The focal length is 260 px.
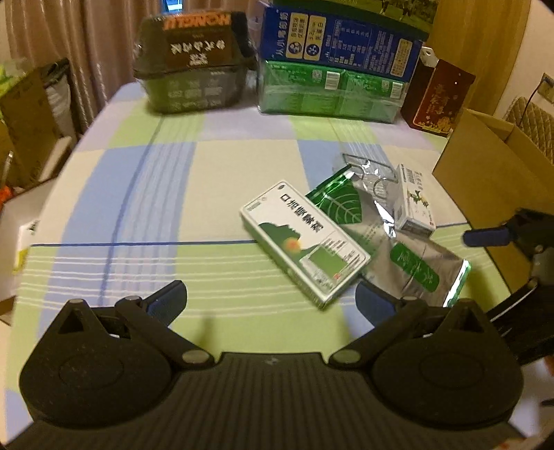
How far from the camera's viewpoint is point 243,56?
1.127 ft

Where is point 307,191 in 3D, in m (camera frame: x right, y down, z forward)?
(0.042, -0.034, 0.303)

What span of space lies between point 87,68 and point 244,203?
1.40 metres

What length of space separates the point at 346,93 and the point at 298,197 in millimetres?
268

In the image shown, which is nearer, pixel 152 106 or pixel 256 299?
pixel 256 299

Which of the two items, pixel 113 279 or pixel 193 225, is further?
pixel 193 225

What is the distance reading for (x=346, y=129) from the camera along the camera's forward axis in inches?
16.17

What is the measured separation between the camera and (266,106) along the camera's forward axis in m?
0.40

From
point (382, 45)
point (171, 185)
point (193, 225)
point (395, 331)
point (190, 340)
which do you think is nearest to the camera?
point (395, 331)

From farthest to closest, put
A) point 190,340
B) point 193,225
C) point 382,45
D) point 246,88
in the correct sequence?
1. point 246,88
2. point 382,45
3. point 193,225
4. point 190,340

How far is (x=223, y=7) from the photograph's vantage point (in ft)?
3.10

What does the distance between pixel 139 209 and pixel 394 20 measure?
46.1cm

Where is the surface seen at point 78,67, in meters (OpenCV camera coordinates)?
(-1.014, -0.797, 0.877)

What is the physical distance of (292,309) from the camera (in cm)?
20.9

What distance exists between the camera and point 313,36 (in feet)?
1.04

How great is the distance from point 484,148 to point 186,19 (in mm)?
449

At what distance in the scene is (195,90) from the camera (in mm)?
361

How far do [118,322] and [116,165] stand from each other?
0.29m

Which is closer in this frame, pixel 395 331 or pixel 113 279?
pixel 395 331

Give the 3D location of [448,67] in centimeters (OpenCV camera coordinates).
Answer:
(32.4, -27.9, 32.8)

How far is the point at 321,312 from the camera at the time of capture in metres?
0.21

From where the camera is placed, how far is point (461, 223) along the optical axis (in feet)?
0.98

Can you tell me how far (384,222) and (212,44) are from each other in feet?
1.10
